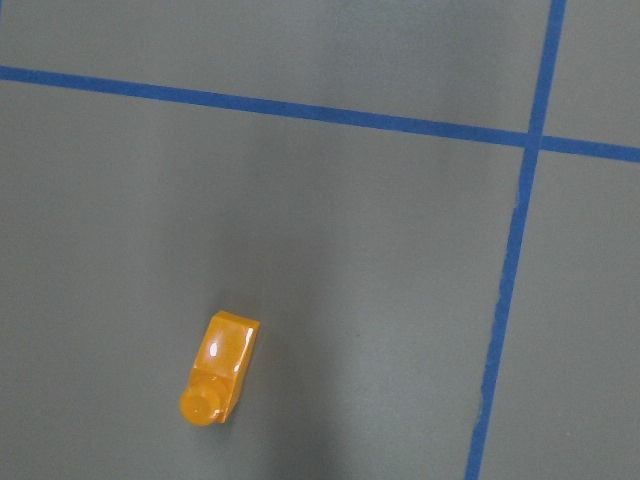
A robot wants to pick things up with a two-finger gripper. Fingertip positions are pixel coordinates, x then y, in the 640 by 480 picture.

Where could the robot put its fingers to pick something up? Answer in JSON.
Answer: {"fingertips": [[184, 352], [258, 375]]}

